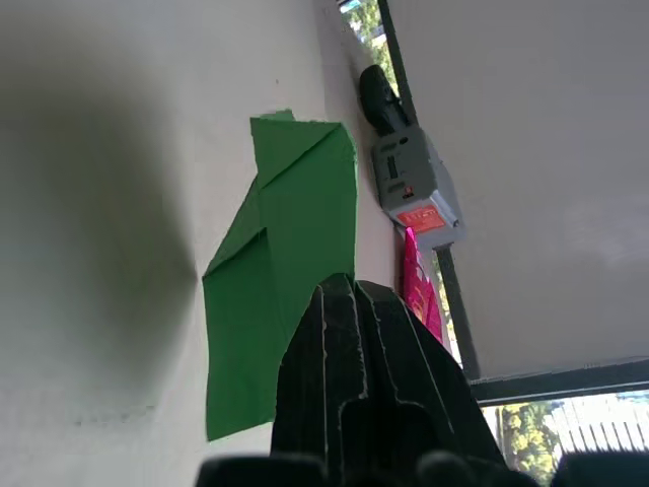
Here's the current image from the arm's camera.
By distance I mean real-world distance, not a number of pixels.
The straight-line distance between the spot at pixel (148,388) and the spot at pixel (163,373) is 0.8 cm.
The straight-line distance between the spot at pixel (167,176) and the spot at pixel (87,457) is 10.9 cm.
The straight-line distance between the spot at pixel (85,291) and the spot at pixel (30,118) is 5.9 cm.
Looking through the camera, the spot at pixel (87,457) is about 11.3 cm away.
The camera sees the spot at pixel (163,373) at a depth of 14.2 cm.
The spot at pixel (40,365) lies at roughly 10.9 cm from the camera.
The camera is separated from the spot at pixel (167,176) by 17.5 cm.
